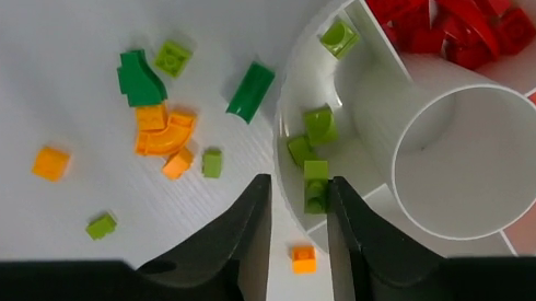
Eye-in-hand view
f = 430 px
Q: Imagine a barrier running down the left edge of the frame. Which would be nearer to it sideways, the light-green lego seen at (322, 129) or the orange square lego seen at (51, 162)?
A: the orange square lego
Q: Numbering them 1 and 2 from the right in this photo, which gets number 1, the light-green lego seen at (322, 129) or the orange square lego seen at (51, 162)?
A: the light-green lego
